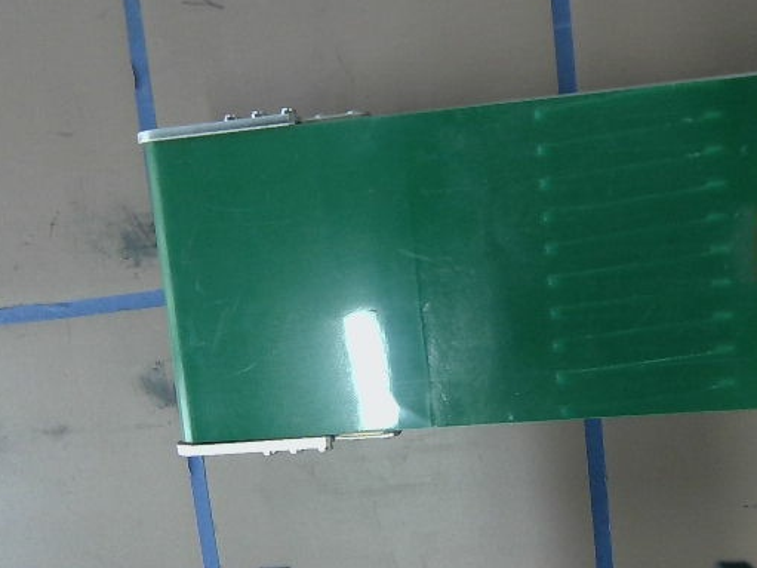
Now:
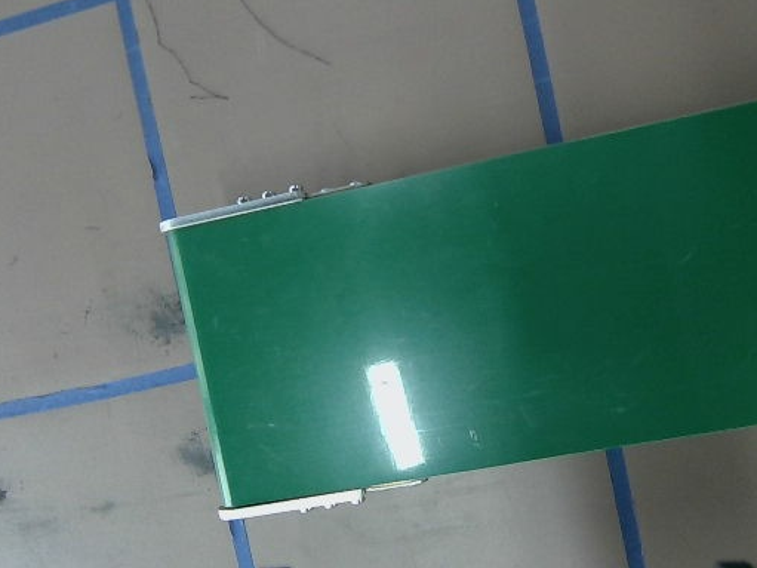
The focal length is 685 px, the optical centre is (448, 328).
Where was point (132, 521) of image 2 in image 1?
[86, 447]
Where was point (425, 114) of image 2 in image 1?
[434, 49]
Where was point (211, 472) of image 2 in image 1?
[172, 405]
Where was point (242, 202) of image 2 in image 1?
[229, 120]
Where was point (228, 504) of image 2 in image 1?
[188, 440]
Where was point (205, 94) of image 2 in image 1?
[198, 0]
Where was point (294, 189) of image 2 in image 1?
[286, 111]
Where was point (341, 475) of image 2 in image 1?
[310, 420]
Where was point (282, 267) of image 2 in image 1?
[266, 195]
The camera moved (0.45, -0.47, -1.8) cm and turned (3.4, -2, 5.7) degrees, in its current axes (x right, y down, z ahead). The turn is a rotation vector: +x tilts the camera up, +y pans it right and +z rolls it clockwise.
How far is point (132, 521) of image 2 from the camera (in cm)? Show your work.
In image 1: (86, 447)
Lens distortion: small
Without the rotation = (86, 447) rotated by (-3.4, 2, -5.7) degrees = (127, 521)
Shift in x = 127 - 132 = -5 px, too small to triangulate
Depth by eye: about 45.0 cm
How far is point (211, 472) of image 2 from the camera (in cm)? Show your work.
In image 1: (172, 405)
Lens distortion: small
Without the rotation = (172, 405) rotated by (-3.4, 2, -5.7) degrees = (208, 471)
Shift in x = 208 - 211 = -3 px, too small to triangulate
Depth by eye: about 44.0 cm
